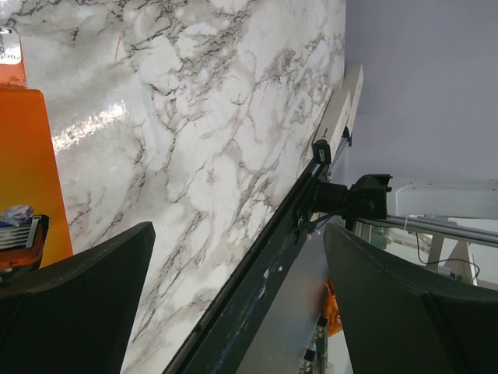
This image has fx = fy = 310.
<question>What left-right shift would put the TCP in line with the orange pack seen at (35, 241)? Roughly is fine. Don't use digits.</question>
<answer>ten centimetres to the left</answer>
<question>How far away from the viewer does the orange pack seen at (35, 241) sit? Roughly is fine. Don't use digits.</question>
<answer>fifteen centimetres</answer>
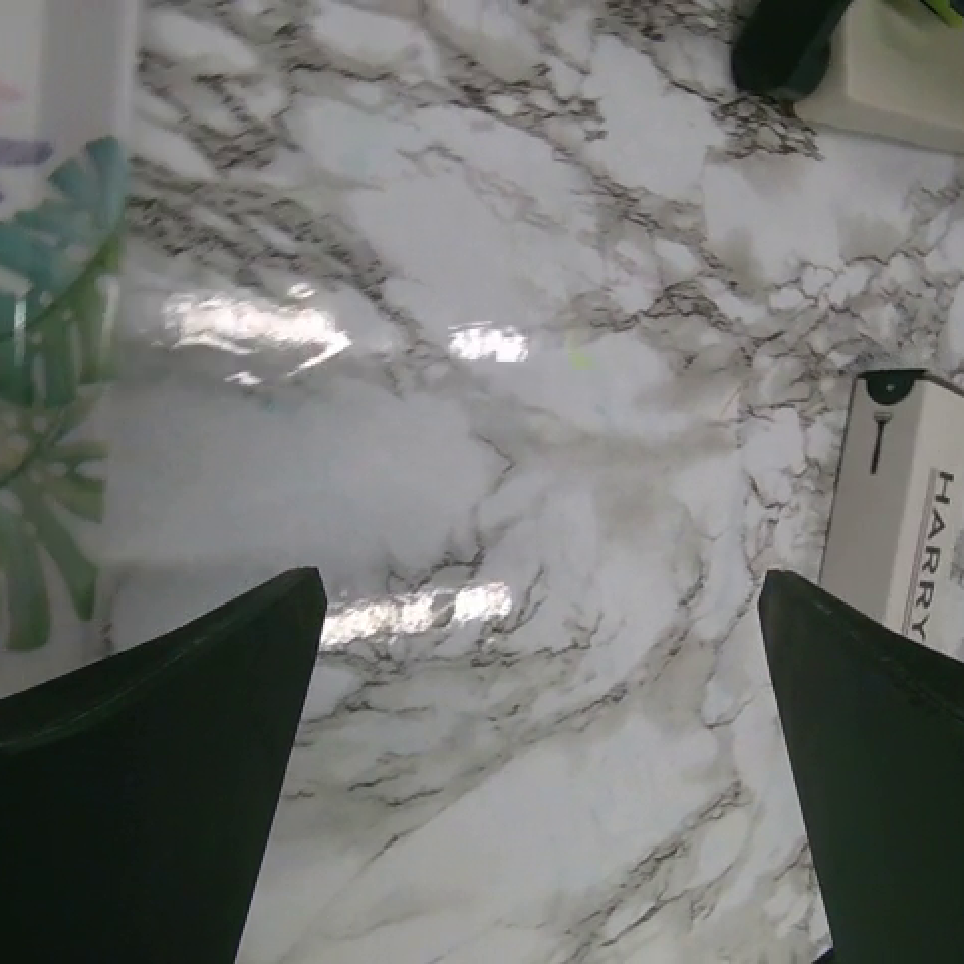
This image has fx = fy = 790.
<question>What left-right shift would put the TCP in line with the white box seen at (910, 430)? Roughly is fine. Don't use digits.</question>
<answer>fifteen centimetres to the right</answer>
<question>How far away from the viewer does the white box seen at (910, 430) sit? Roughly is fine. Don't use digits.</question>
<answer>thirty-three centimetres</answer>
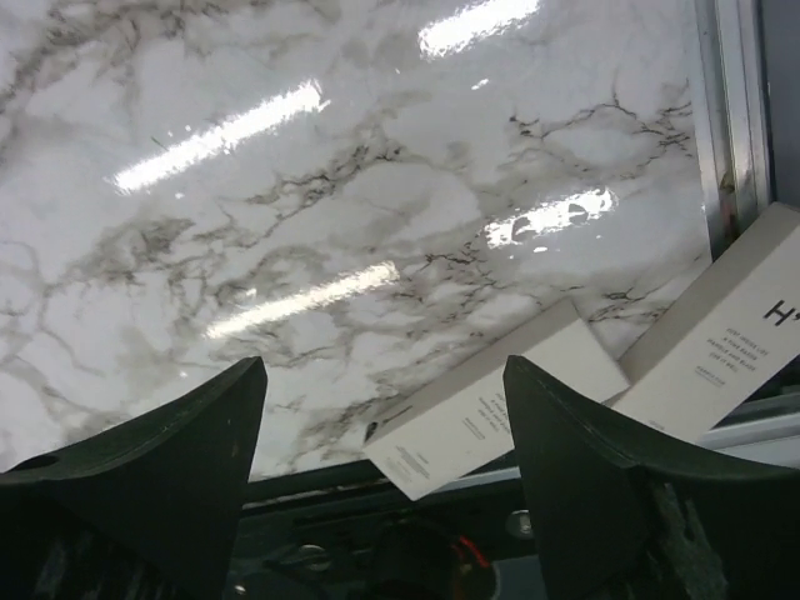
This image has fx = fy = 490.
<question>What left-right shift would put the TCP in line with the white box seen at (729, 334)? Roughly is fine. Don't use digits.</question>
<answer>eighteen centimetres to the right</answer>
<question>How far away from the viewer does the white box seen at (729, 334) sit? Roughly is fine. Don't use digits.</question>
<answer>twenty-six centimetres</answer>
